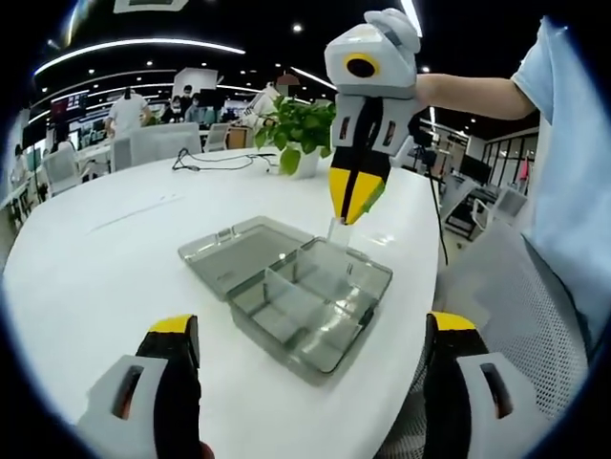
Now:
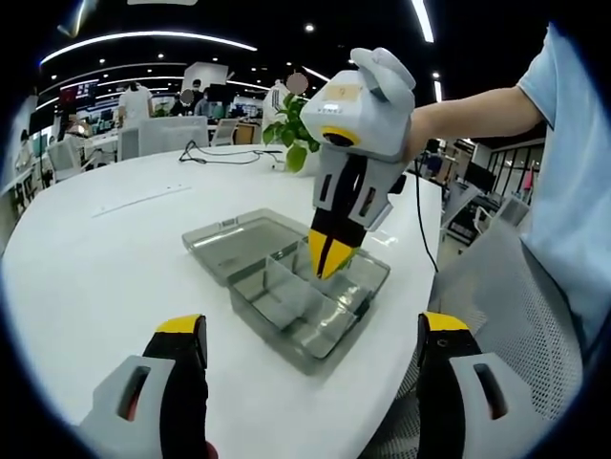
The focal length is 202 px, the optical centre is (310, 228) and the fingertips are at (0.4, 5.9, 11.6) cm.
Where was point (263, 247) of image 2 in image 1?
[262, 257]
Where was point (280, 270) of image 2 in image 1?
[279, 281]
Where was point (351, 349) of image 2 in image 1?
[357, 358]
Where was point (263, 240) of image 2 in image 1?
[261, 249]
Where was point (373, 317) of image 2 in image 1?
[378, 324]
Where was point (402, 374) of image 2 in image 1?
[410, 378]
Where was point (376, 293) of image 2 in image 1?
[380, 299]
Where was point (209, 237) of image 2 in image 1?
[206, 249]
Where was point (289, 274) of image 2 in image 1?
[289, 285]
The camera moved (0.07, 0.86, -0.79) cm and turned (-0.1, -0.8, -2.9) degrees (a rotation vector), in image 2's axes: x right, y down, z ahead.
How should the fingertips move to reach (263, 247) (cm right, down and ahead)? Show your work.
Same point in image 1: (262, 257)
Lens distortion: small
Without the rotation = (262, 257) rotated by (0.1, 0.8, 2.9) degrees = (264, 254)
Disparity in y = 254 − 247 = 7 px, too small to triangulate
Depth by eye ≈ 26.2 cm
Right of the camera = (x − centre x) × depth ÷ focal length = (263 − 310) × 26.2 ÷ 202 = -6.1 cm
Down from the camera = (y − centre y) × depth ÷ focal length = (247 − 228) × 26.2 ÷ 202 = 2.5 cm
Offset = (right, down, depth) − fingertips = (-6.1, 2.5, 26.2) − (0.4, 5.9, 11.6) = (-6.5, -3.4, 14.6) cm
Would closing now pinch that exact spot? no
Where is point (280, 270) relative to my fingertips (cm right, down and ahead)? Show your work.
Same point in image 1: (279, 281)
Lens distortion: small
Without the rotation = (279, 281) rotated by (0.1, 0.8, 2.9) degrees = (279, 279)
Disparity in y = 279 − 270 = 9 px, too small to triangulate
Depth by eye ≈ 20.2 cm
Right of the camera = (x − centre x) × depth ÷ focal length = (280 − 310) × 20.2 ÷ 202 = -3.0 cm
Down from the camera = (y − centre y) × depth ÷ focal length = (270 − 228) × 20.2 ÷ 202 = 4.2 cm
Offset = (right, down, depth) − fingertips = (-3.0, 4.2, 20.2) − (0.4, 5.9, 11.6) = (-3.4, -1.7, 8.6) cm
Would closing now pinch that exact spot? no
